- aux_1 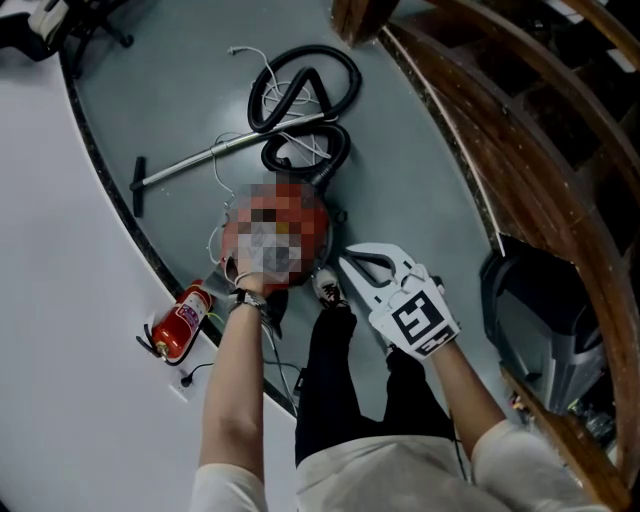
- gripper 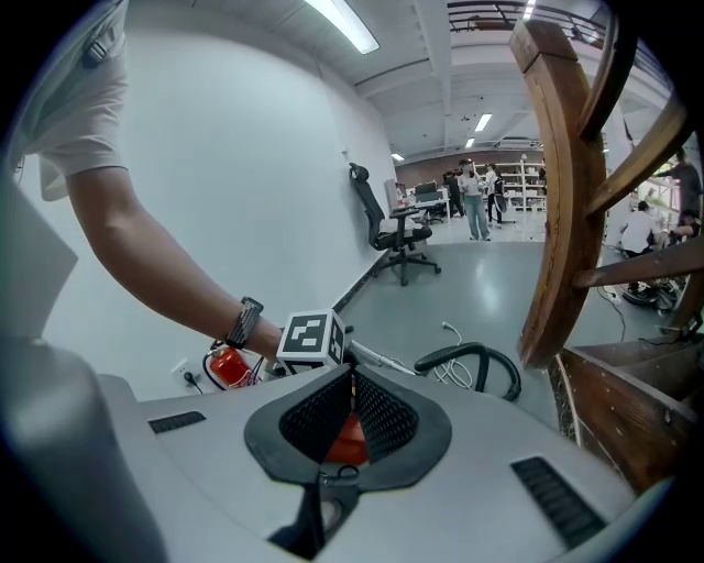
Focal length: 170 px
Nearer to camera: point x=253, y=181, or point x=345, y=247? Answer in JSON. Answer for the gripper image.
{"estimate": "point x=253, y=181"}
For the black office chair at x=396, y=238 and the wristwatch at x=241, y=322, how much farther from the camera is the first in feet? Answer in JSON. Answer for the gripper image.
{"estimate_ft": 3.9}
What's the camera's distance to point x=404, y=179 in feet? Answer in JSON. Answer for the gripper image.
{"estimate_ft": 17.3}
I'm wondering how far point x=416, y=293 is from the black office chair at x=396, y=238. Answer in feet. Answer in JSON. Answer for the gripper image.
{"estimate_ft": 1.6}
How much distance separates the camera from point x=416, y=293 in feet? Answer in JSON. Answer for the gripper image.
{"estimate_ft": 4.3}
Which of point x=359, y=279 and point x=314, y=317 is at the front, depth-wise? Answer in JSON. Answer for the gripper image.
{"estimate": "point x=314, y=317"}
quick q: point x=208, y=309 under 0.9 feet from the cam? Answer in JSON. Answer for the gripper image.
{"estimate": true}
